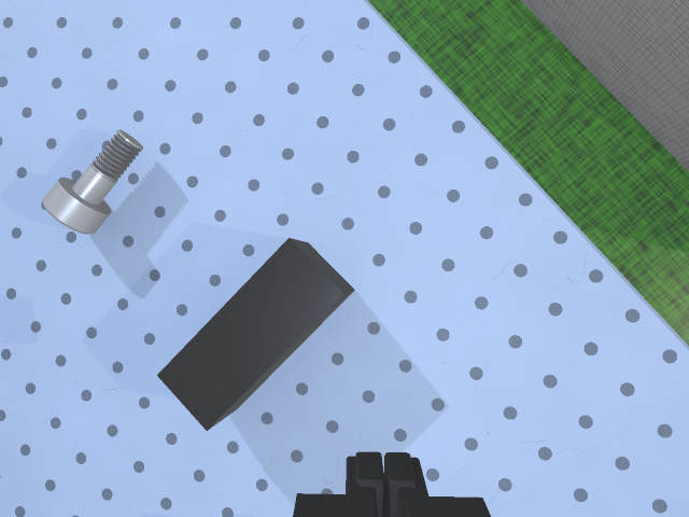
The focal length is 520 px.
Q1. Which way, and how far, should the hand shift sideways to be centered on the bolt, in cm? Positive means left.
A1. 14.4

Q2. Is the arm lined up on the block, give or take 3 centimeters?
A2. No

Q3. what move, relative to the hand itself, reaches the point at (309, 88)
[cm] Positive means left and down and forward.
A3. [3.1, -13.6, 15.4]

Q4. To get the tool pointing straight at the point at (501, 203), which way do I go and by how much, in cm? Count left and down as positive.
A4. [-6.7, -7.6]

